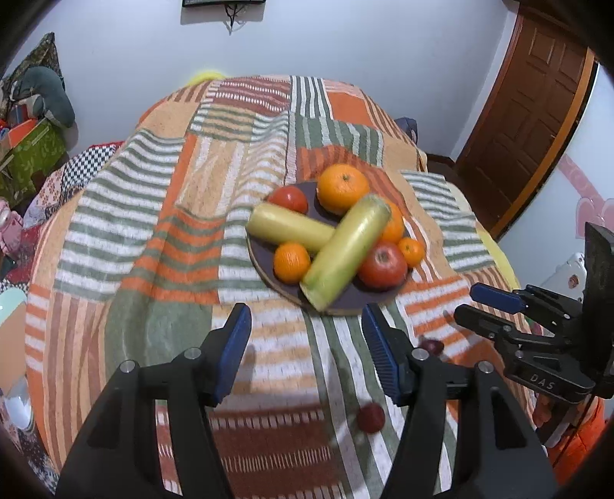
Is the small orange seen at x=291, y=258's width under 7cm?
yes
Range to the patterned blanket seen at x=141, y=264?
18.7cm
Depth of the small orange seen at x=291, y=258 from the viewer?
20.5cm
